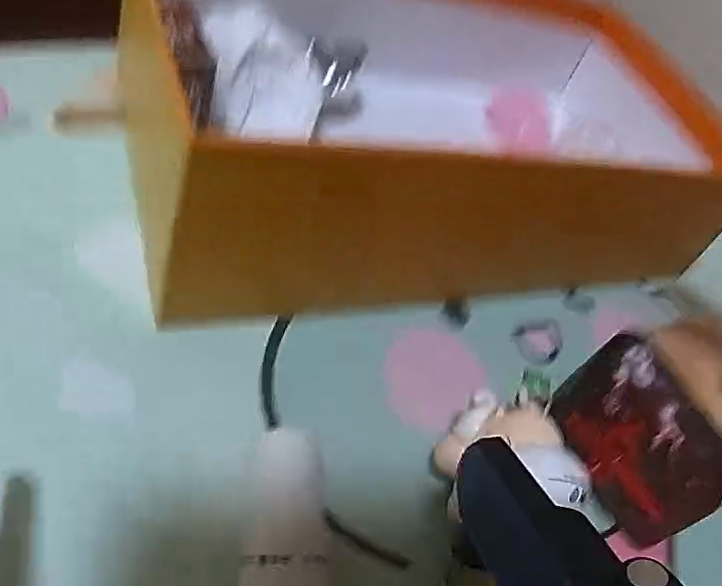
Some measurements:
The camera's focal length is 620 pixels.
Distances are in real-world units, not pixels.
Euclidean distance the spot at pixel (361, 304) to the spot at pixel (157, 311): 6.1 cm
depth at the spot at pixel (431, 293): 19.6 cm
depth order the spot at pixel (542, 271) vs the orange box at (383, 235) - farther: the spot at pixel (542, 271)
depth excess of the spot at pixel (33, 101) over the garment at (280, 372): garment not found
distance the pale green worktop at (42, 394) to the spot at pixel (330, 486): 7.5 cm
